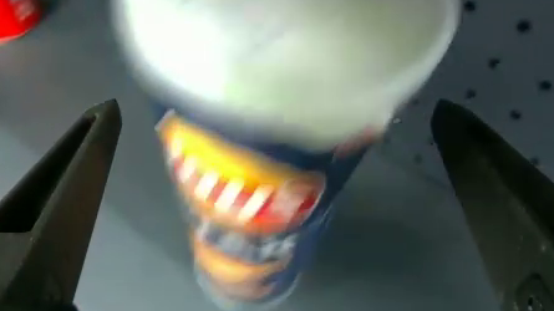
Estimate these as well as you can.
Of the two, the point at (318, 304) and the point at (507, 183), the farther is the point at (318, 304).
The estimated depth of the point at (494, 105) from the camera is 24.2cm.
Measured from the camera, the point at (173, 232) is 26.6cm away.
